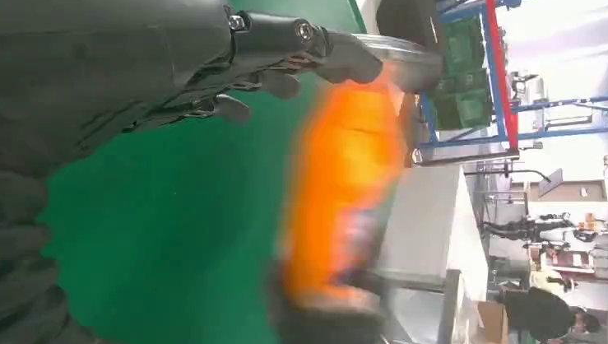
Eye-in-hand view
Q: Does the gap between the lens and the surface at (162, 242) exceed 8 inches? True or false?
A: True.
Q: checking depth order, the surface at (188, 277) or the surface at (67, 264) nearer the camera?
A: surface at (67, 264)
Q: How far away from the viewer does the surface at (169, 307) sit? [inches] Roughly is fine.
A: 12
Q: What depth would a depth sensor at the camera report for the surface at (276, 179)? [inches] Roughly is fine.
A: 18
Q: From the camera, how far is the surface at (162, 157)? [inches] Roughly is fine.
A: 12
